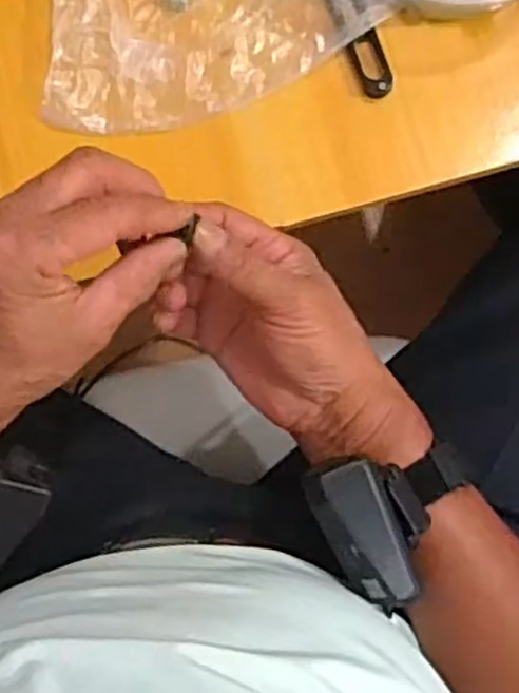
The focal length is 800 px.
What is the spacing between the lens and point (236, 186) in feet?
1.626

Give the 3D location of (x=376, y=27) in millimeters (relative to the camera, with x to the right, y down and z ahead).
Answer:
(71, -199, 499)

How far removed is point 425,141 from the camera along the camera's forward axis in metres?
0.498

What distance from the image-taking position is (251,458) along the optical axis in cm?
59.6

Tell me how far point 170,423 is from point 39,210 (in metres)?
0.287

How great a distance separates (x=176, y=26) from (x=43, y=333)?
10.36 inches

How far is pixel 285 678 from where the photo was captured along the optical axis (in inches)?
12.20

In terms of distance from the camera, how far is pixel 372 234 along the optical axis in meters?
1.008

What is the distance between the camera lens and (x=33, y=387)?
35.9 cm

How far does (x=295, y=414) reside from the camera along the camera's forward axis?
16.49 inches

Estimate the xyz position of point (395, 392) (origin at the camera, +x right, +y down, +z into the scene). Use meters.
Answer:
(0.067, 0.023, 0.414)

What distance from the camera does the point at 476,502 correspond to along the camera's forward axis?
16.11 inches

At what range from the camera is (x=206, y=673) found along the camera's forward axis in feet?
0.995

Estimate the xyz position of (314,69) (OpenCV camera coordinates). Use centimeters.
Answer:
(3.3, -17.5, 50.1)
